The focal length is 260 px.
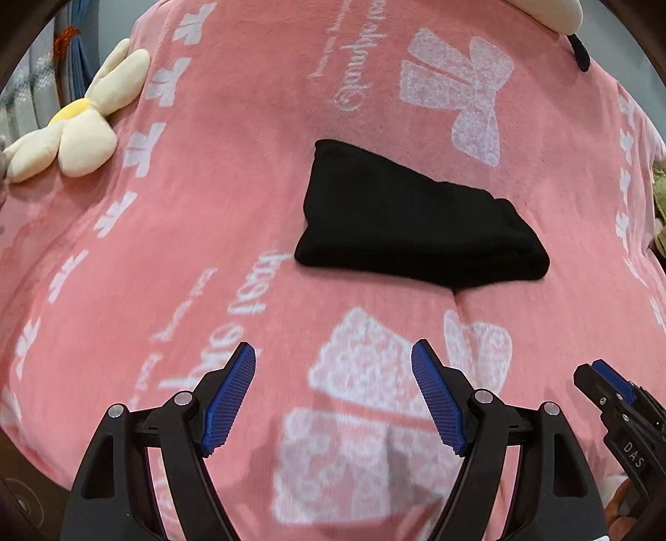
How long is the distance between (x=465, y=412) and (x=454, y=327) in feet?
0.689

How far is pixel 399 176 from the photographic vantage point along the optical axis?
336mm

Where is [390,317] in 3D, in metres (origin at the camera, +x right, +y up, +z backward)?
(0.055, -0.036, -0.245)

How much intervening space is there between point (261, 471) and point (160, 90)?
0.637m

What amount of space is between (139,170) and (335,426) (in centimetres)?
55.4

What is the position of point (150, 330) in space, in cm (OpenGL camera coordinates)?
(-18.0, -4.9, -20.6)

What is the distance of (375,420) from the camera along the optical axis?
6.96 inches

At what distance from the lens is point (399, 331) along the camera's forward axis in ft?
0.774

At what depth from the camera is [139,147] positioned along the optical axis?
367 millimetres

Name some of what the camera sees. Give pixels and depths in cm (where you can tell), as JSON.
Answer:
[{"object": "folded black pants", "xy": [416, 225], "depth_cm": 26.9}, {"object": "flower plush", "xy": [79, 129]}]

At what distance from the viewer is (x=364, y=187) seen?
306 millimetres

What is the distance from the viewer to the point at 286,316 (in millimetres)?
232

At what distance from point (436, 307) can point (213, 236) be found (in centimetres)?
28.3

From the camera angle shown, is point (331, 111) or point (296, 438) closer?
point (296, 438)

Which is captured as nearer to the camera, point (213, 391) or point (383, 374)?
point (213, 391)

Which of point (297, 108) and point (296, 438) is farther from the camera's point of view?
point (297, 108)

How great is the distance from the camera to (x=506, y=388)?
0.662ft

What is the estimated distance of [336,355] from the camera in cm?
21.1
